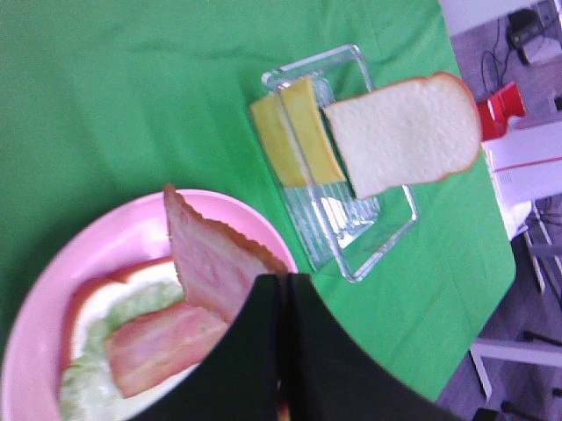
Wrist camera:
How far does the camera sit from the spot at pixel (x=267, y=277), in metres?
Somewhere near 0.113 m.
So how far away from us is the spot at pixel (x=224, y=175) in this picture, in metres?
0.358 m.
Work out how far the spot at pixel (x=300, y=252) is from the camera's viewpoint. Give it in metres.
It's about 0.405 m away.
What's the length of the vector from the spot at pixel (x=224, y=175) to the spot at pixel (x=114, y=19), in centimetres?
About 14.0 cm.
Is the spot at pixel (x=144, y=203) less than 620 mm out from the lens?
Yep.
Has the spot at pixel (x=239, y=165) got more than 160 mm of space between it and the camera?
Yep.
